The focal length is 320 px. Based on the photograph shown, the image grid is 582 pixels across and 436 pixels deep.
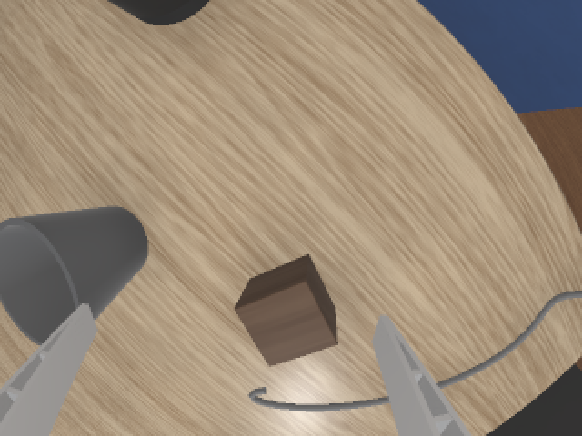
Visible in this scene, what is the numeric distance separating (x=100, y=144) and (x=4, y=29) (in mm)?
162

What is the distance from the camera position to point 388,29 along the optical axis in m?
0.144

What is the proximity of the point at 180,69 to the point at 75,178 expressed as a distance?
0.101 m

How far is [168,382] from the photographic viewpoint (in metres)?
0.206

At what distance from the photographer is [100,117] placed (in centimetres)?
16.6

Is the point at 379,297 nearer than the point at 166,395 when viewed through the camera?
Yes

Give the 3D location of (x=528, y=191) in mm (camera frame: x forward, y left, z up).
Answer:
(154, -141, 16)

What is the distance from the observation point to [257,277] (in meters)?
0.176

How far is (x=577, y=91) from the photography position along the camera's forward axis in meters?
0.389

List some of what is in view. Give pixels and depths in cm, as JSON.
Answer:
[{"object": "cube", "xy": [288, 311], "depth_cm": 14.2}, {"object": "cup", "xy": [82, 255], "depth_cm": 11.4}]

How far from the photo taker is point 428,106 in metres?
0.151

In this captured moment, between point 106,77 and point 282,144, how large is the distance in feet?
0.388

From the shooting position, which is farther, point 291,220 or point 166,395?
point 166,395

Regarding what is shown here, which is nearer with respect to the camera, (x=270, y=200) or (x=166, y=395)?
(x=270, y=200)

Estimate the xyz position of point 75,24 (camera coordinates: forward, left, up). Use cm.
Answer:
(15.3, 14.1, 13.3)

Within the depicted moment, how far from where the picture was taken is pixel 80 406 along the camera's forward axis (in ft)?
0.756

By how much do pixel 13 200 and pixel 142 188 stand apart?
132mm

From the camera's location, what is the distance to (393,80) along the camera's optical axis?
0.150 m
